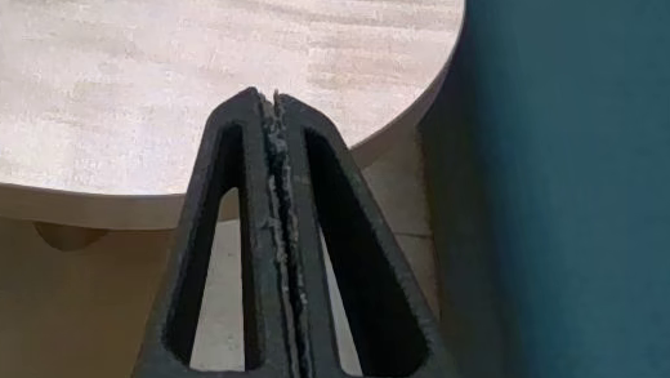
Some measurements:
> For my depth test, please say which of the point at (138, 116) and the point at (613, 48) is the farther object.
As for the point at (138, 116) and the point at (613, 48), the farther away is the point at (613, 48).
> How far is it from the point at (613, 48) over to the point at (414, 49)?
The straight-line distance between the point at (613, 48) and the point at (414, 49) is 52.3 centimeters.
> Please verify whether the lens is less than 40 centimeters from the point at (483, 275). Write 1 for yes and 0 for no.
0
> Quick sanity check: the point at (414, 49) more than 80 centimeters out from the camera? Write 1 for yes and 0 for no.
0
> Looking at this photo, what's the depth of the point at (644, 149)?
The picture puts the point at (644, 149) at a depth of 74.3 centimeters.
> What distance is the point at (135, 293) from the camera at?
The estimated depth of the point at (135, 293) from the camera is 103.2 centimeters.
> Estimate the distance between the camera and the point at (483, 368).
From where the picture was taken, the point at (483, 368) is about 72.1 centimeters away.
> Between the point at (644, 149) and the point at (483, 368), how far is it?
The point at (483, 368) and the point at (644, 149) are 22.7 centimeters apart.
